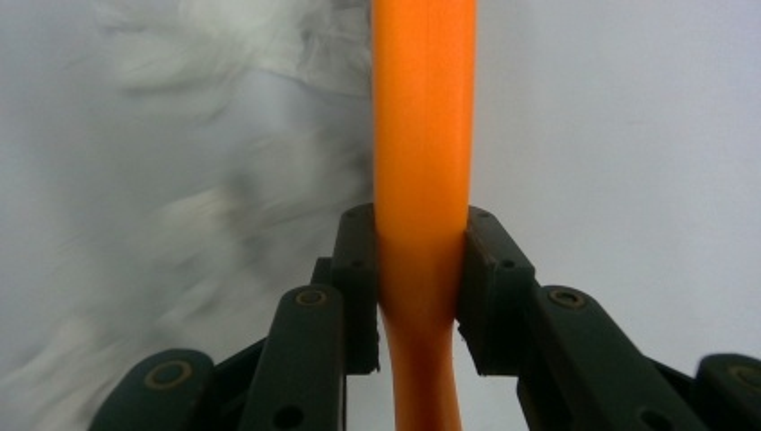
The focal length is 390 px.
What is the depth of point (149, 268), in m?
0.14
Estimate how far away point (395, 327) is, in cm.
9.5
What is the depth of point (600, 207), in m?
0.18
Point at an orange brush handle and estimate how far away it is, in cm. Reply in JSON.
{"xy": [424, 29], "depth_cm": 7.9}
